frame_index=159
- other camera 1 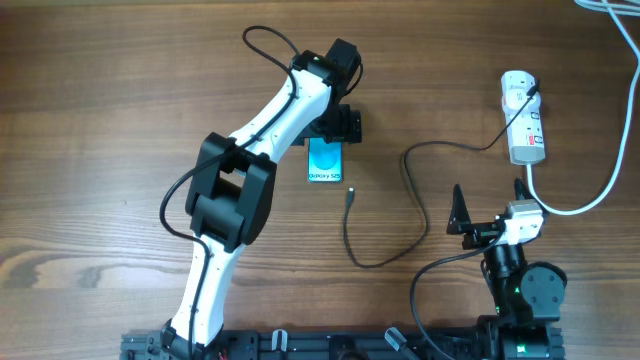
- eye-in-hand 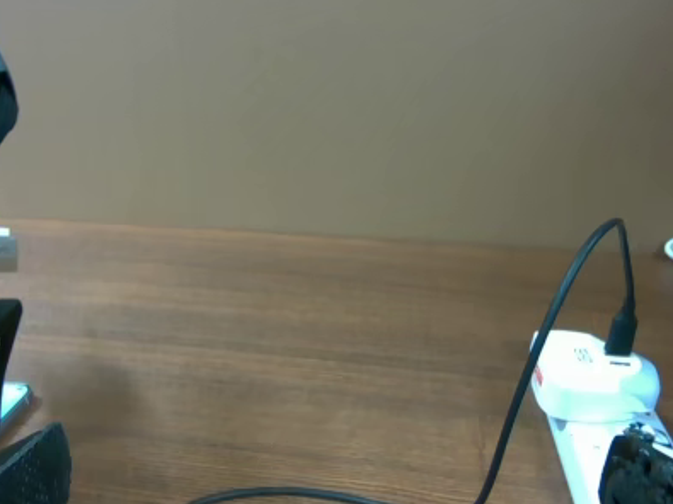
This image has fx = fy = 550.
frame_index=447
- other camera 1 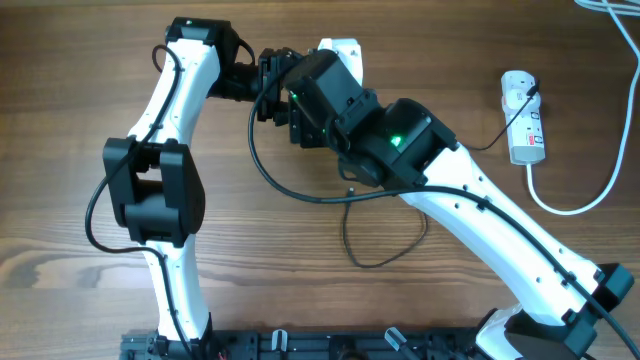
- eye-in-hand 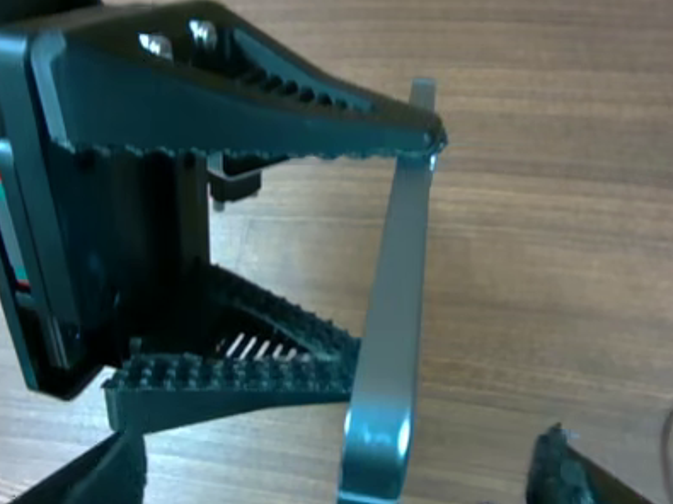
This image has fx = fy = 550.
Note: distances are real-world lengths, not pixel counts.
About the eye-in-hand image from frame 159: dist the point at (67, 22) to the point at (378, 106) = 33 cm
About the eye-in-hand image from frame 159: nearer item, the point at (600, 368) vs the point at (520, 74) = The point at (600, 368)
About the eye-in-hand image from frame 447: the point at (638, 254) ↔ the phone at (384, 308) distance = 36 cm
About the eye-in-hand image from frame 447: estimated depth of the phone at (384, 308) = 8 cm
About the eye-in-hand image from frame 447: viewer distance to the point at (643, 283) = 37 cm
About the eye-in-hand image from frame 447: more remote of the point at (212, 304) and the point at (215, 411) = The point at (212, 304)
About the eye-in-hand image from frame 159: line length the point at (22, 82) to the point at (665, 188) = 71 cm
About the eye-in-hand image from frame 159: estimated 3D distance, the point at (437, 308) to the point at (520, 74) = 25 cm
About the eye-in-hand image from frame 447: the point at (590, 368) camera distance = 36 cm
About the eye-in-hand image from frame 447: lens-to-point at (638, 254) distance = 38 cm
